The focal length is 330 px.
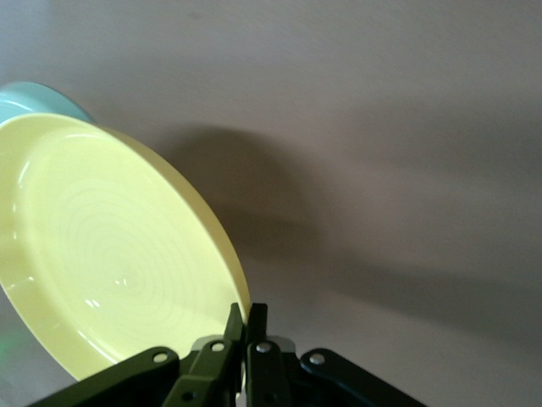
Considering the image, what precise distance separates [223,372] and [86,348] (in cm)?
17.1

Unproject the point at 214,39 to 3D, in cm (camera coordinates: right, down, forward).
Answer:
(-3.4, -9.6, 19.0)

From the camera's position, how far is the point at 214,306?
17.1cm

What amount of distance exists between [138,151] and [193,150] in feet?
0.308

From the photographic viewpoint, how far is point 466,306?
19.1cm

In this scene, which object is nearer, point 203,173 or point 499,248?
point 499,248

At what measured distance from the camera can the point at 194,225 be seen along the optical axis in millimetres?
154

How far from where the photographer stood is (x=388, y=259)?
19.9 cm

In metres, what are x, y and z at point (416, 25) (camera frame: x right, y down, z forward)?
(0.066, -0.083, 0.150)

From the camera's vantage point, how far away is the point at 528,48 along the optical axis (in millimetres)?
139

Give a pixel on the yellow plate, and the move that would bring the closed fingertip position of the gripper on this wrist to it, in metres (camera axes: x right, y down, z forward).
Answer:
(110, 254), offset (-0.084, -0.031, 0.026)

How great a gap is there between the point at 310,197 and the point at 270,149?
0.125 ft

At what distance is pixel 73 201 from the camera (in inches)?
7.22

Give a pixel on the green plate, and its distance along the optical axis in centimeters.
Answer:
(38, 100), 23.7 centimeters

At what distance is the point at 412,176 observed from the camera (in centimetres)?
17.6

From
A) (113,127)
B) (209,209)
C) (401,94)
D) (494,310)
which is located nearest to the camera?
(209,209)

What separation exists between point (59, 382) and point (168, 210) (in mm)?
422

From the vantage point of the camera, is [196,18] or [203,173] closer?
[196,18]

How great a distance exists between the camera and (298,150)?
0.195 m
